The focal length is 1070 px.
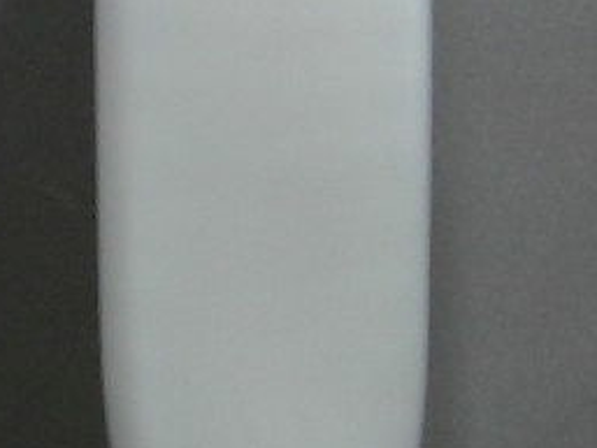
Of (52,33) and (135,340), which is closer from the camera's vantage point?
(135,340)

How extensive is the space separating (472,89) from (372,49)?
99 mm

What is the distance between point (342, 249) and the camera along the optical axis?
129 millimetres

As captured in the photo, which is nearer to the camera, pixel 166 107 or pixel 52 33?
pixel 166 107

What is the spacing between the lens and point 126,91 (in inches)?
4.96

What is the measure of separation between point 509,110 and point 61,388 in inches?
4.26

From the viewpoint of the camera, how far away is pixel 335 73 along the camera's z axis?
5.06 inches

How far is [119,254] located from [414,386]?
40 millimetres

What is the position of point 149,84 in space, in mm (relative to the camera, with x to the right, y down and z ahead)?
(-17, -16, 125)

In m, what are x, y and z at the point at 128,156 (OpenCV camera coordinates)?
(-0.020, -0.008, 0.126)

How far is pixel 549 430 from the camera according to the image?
23.2cm

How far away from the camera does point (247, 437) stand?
0.406 ft

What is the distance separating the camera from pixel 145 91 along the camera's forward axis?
4.93 inches

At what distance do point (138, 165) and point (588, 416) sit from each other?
0.140 meters

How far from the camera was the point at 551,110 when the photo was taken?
23.0 cm

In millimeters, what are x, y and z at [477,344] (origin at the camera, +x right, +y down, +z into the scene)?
(36, 24, 229)

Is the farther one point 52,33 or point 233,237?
point 52,33

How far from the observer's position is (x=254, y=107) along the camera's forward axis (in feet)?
0.411

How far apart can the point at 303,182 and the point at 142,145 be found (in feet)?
0.063

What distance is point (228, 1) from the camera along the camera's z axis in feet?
0.409

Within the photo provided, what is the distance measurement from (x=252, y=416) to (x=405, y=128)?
41 millimetres
